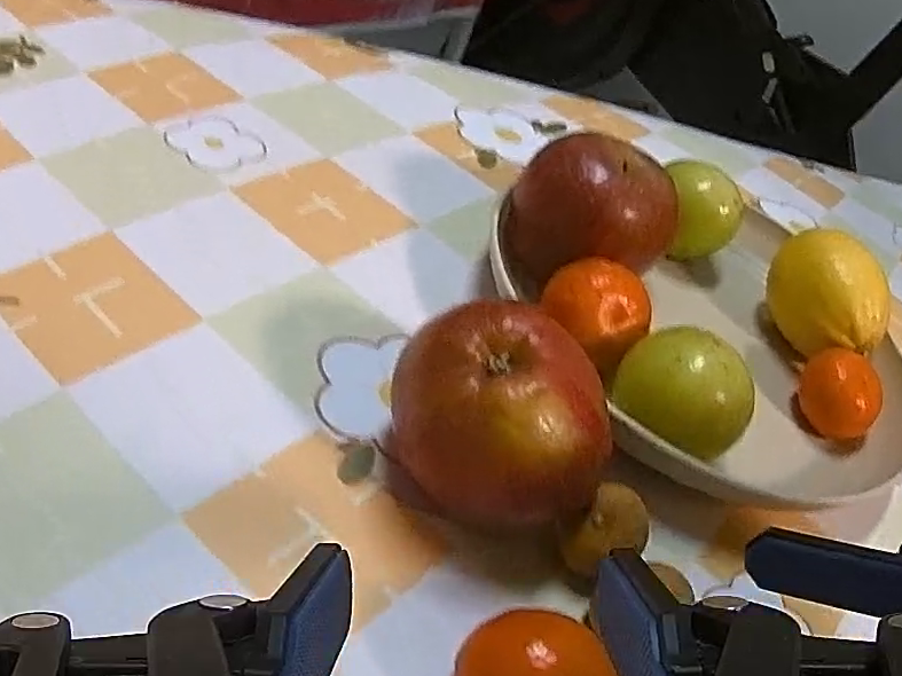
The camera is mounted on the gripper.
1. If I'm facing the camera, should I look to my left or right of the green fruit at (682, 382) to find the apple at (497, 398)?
right
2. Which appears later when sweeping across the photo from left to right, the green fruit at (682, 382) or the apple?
the green fruit
